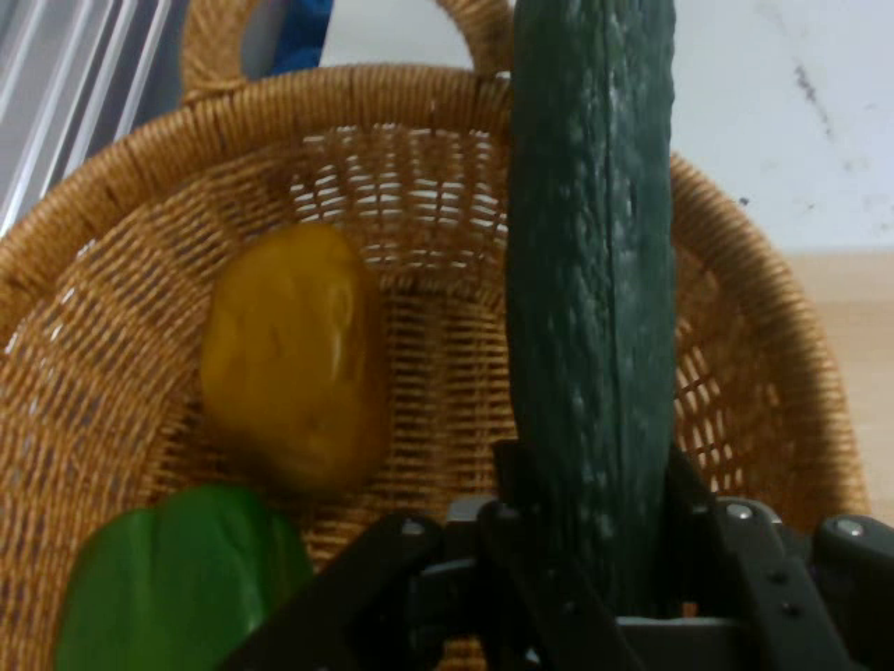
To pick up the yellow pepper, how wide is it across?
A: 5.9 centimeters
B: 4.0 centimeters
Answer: A
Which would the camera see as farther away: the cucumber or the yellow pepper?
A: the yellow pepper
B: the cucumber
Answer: A
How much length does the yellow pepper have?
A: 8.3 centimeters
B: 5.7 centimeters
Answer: A
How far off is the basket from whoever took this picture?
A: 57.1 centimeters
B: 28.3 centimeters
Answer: B
